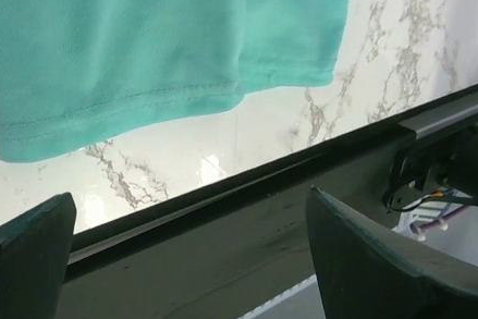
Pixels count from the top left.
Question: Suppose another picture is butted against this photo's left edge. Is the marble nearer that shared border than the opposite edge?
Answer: No

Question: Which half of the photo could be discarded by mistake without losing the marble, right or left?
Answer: Left

